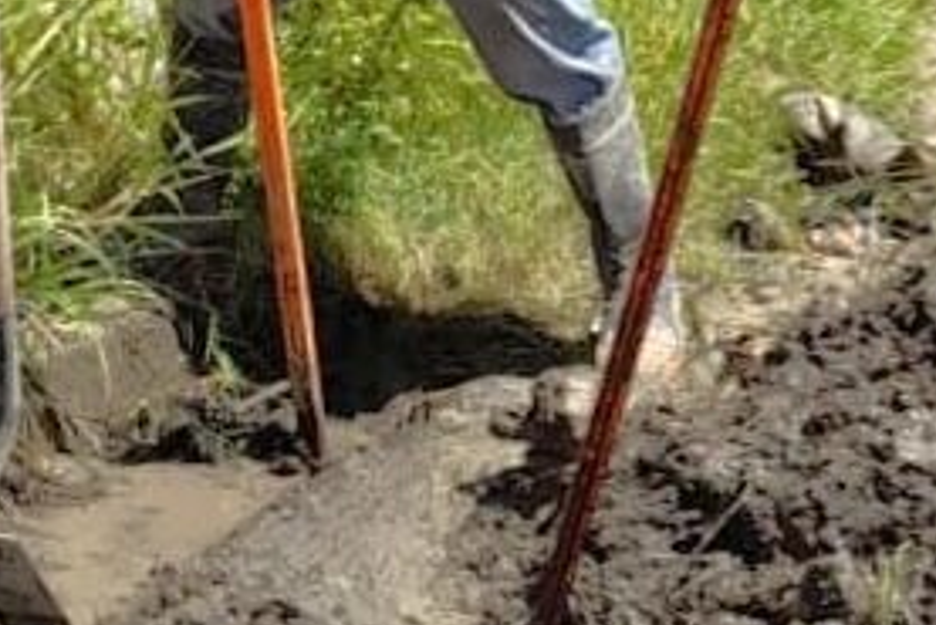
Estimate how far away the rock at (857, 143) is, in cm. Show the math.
Edge pixels: (790, 142), (909, 142)
Physical size ≈ 19.4 cm
Size in the image = 909 - 790 = 119 px
Focal length ≈ 3670 px
Distance from the camera = focal length · physical size / size in the image = 3670 · 19.4 / 119 = 598.3 cm
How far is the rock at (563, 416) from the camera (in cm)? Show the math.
Edge pixels: (564, 366), (564, 457)
Physical size ≈ 12.5 cm
Size in the image = 457 - 366 = 91 px
Distance from the camera = focal length · physical size / size in the image = 3670 · 12.5 / 91 = 504.1 cm
